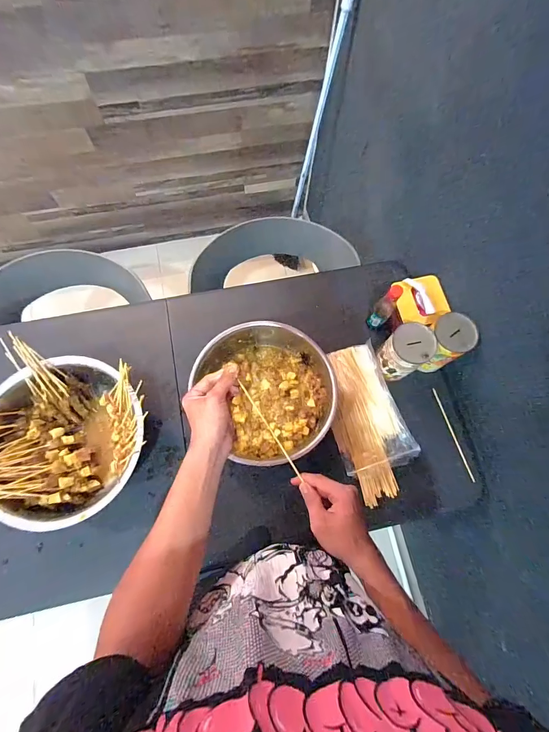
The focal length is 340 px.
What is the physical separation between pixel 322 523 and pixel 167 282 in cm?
148.6

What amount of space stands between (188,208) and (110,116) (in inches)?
16.92

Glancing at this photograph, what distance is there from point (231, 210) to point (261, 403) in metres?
1.15

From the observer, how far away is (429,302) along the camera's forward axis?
0.72 m

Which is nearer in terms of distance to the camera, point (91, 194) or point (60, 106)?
point (60, 106)

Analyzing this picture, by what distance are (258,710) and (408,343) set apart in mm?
582

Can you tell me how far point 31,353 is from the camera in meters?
0.62

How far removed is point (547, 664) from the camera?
62.0 centimetres

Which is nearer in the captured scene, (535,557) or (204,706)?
(204,706)

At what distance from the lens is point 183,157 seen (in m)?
1.34

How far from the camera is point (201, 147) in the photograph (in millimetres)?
1300

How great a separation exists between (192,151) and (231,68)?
320 mm

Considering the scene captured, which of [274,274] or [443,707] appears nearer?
[443,707]

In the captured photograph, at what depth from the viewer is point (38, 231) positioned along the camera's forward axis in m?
1.46

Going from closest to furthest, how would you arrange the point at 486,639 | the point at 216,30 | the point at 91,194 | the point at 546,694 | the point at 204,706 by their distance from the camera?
the point at 204,706 → the point at 546,694 → the point at 486,639 → the point at 216,30 → the point at 91,194

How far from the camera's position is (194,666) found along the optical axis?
30.2cm

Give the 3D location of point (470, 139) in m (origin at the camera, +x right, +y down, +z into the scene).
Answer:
(0.359, -0.414, 0.632)

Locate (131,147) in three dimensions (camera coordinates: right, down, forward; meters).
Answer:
(-0.525, -0.803, 1.265)

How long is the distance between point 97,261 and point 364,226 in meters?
0.77

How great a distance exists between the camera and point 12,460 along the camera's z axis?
2.048 feet

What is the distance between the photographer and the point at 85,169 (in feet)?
4.25

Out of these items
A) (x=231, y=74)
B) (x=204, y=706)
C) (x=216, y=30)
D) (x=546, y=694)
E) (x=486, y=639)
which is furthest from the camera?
(x=231, y=74)

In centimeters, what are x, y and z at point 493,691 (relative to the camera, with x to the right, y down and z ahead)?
(42.5, 63.2, 67.0)
